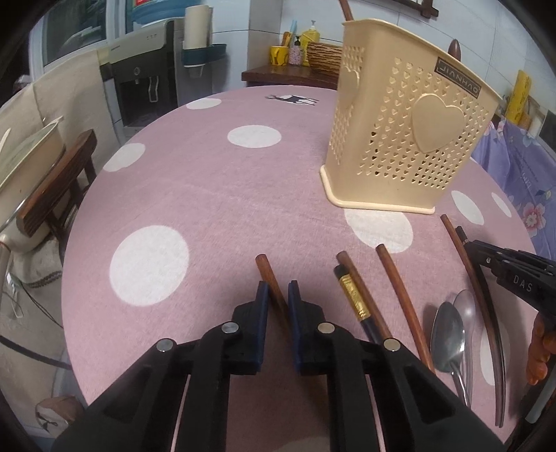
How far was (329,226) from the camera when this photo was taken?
0.17 m

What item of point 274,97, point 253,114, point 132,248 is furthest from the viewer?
point 274,97

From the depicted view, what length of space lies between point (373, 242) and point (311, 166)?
0.11 metres

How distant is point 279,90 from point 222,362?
52.7 centimetres

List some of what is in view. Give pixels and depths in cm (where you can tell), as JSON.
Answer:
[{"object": "brown wooden chopstick", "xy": [265, 269], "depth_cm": 14.0}, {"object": "water dispenser", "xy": [146, 80]}, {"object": "chair", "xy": [56, 184]}, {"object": "cream perforated utensil holder", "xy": [403, 138], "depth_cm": 12.7}]

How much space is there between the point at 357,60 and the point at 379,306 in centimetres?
16.8

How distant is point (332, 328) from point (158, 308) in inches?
4.20

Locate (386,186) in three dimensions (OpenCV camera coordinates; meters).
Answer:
(0.094, -0.041, 0.166)

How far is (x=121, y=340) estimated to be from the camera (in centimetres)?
9.7

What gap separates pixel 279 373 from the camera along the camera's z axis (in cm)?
10.0

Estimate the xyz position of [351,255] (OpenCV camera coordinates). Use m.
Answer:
(0.054, 0.017, 0.153)

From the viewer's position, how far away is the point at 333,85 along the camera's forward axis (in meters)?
0.58

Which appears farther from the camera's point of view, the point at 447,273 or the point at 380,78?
the point at 447,273

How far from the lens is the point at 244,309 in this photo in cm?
9.6

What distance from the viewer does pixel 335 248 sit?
15.6 cm

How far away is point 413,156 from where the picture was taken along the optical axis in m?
0.14

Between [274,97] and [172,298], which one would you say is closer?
[172,298]

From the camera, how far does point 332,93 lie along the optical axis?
452 mm
